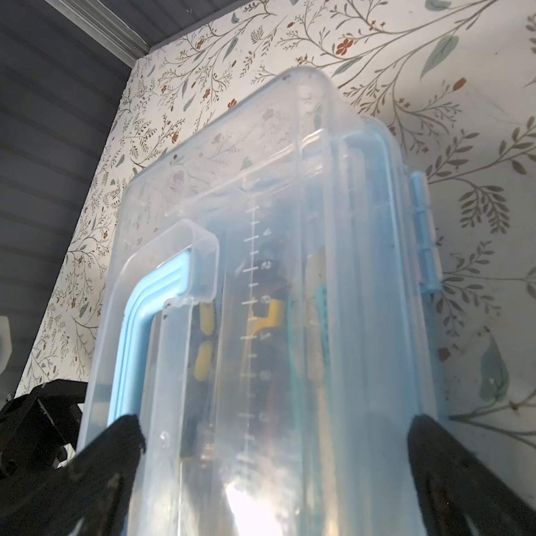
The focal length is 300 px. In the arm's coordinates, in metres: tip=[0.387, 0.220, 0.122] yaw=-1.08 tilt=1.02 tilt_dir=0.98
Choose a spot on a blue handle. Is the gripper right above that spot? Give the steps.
Blue handle: pixel (163, 283)
Where the gripper would land: (387, 411)
Error right in the picture: about -0.064 m
Error up in the picture: about 0.058 m
Picture right, in the arm's axes = (cos(yaw), sin(yaw)) = (cos(-1.08), sin(-1.08)) = (0.471, -0.882)
Picture up, in the arm's axes = (-sin(yaw), cos(yaw)) = (0.882, 0.471)
Move = error right * picture right + error up * picture up = -0.064 * (0.471, -0.882) + 0.058 * (0.882, 0.471) = (0.021, 0.084) m
Goal = tip + move = (0.387, 0.220) + (0.021, 0.084) = (0.408, 0.304) m
Distance to move = sqrt(0.021^2 + 0.084^2) = 0.087 m
Lined up (within 0.02 m)? 0.087 >= 0.02, so no
